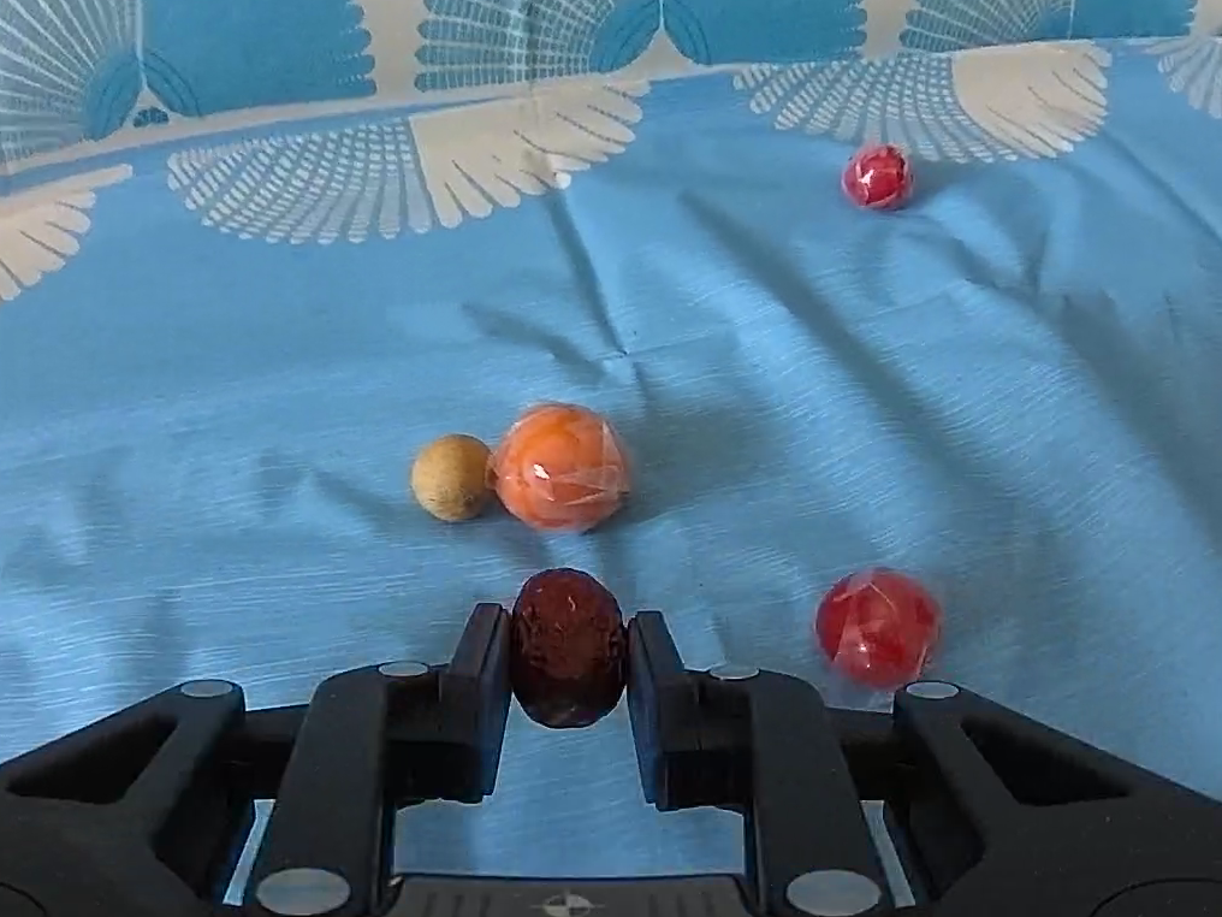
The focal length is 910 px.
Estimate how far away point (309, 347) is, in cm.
33.3
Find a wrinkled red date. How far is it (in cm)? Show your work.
Pixel: (568, 632)
Edge pixels: (568, 569), (568, 727)
Size in the image = 727 - 569 = 158 px
Real size ≈ 2.4 cm
Distance = focal length · real size / size in the image = 910 · 2.4 / 158 = 13.8 cm
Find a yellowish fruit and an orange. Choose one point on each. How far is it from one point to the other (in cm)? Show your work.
Yellowish fruit: at (455, 468), depth ≈ 26.1 cm
Orange: at (562, 474), depth ≈ 24.5 cm
Difference in the image plane ≈ 3.1 cm
Depth difference = 26.1 - 24.5 = 1.6 cm
Straight-line distance = √(difference in the image plane² + depth difference²) = √(3.1² + 1.6²) = 3.5 cm
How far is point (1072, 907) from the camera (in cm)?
5.0
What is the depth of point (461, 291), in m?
0.348
